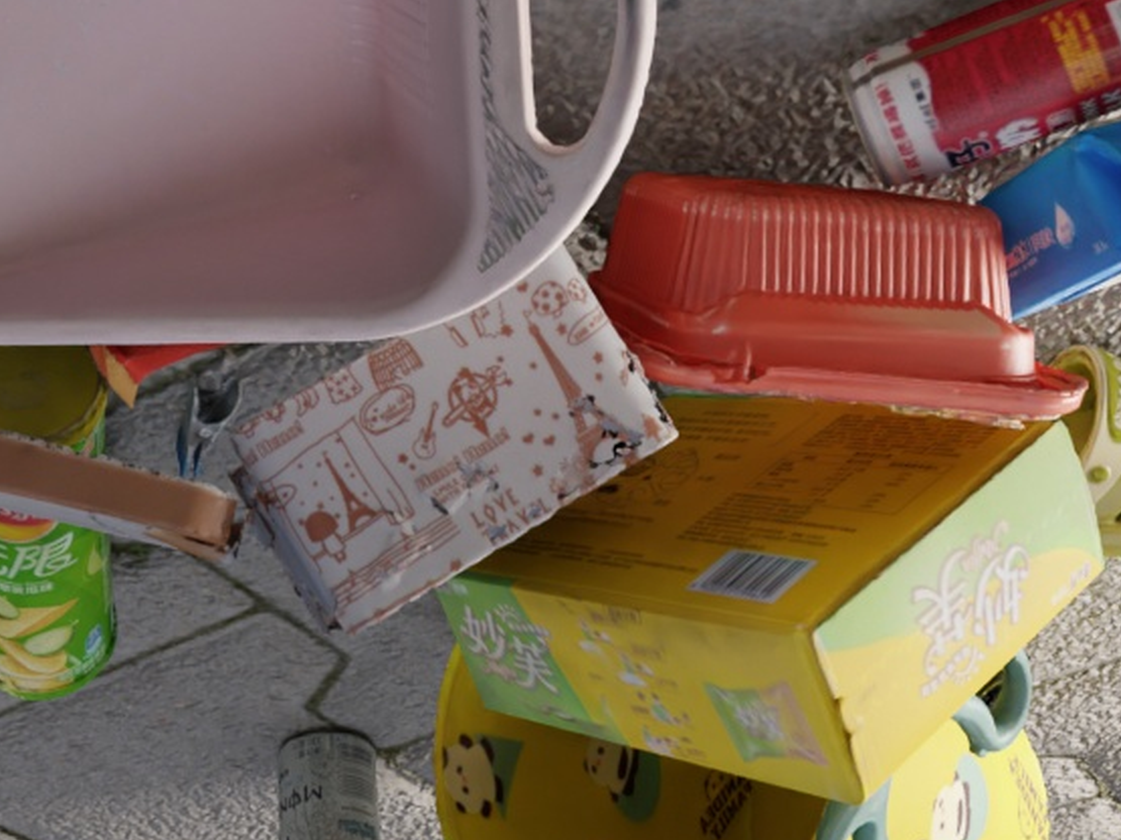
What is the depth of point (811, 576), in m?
0.680
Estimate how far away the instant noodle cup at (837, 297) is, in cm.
70.1
